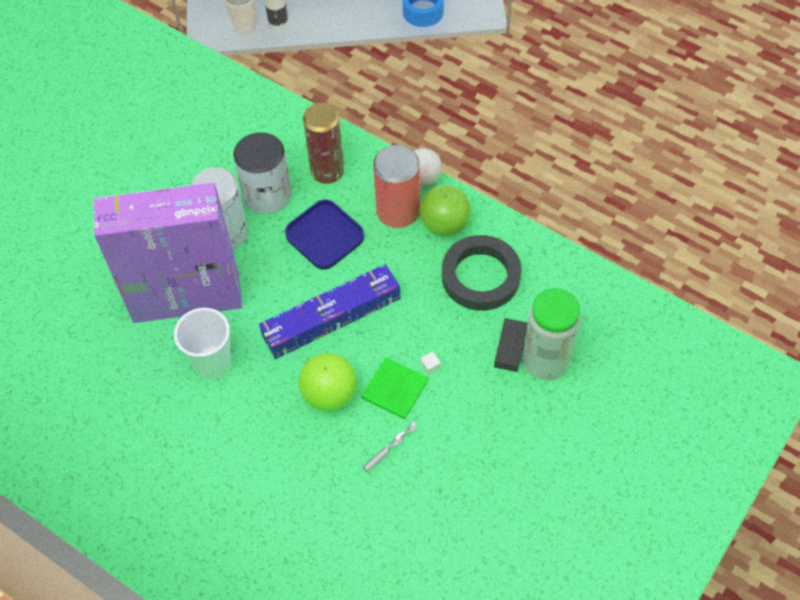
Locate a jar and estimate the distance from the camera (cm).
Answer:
(551, 334), 147.9 cm

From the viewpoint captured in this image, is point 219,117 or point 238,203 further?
point 219,117

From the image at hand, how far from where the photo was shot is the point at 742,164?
105.59 inches

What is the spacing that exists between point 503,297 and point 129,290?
0.514m

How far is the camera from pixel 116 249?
1488 mm

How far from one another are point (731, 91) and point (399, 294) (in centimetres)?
147.9

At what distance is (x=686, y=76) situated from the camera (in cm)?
281.9

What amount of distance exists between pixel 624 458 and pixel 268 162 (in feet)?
2.101

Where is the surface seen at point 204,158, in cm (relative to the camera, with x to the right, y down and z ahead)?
(-30.2, -21.8, 179.6)

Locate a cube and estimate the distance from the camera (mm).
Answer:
[430, 363], 1587 mm

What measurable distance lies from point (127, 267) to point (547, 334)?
554 millimetres

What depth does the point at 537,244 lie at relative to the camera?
67.10 inches

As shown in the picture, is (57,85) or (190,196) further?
(57,85)

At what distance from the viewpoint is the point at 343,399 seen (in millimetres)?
1534

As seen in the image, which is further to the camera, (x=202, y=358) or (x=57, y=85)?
(x=57, y=85)

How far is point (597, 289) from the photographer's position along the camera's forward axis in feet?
5.458

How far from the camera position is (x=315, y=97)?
2808mm

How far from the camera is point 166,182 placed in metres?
1.774

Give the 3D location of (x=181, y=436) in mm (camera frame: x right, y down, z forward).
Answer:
(-293, 183, 1560)
